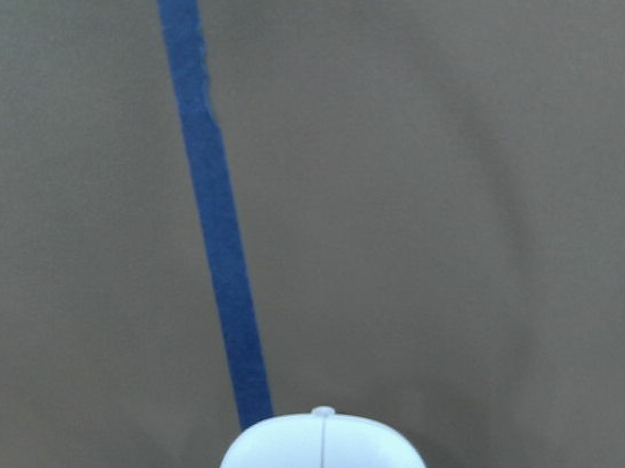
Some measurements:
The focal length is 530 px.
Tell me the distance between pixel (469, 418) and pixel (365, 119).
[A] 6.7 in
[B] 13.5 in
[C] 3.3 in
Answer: C
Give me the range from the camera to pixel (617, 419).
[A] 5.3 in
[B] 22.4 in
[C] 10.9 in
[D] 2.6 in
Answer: A
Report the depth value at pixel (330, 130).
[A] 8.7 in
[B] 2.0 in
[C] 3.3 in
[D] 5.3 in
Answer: D
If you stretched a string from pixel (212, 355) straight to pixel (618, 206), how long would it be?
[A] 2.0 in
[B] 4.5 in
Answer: B
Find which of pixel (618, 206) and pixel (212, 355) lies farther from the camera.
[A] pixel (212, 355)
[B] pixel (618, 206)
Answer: A
